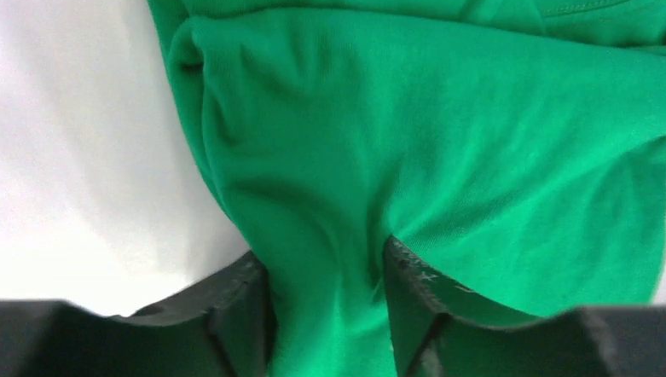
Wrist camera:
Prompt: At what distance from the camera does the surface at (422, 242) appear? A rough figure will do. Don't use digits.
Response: One hundred sixty-two millimetres

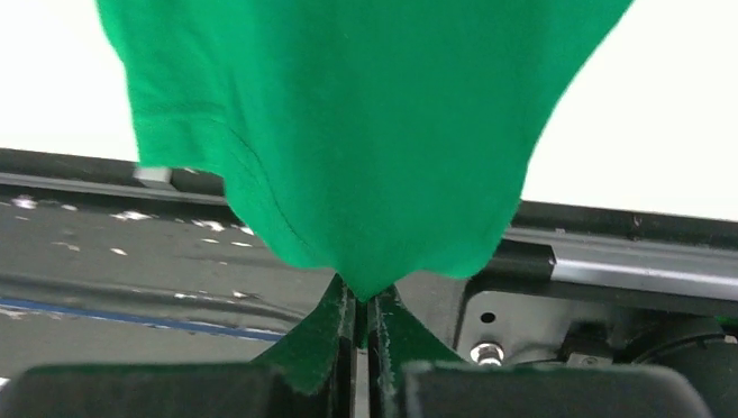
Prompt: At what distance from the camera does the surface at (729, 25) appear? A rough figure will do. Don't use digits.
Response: One hundred fifty-five millimetres

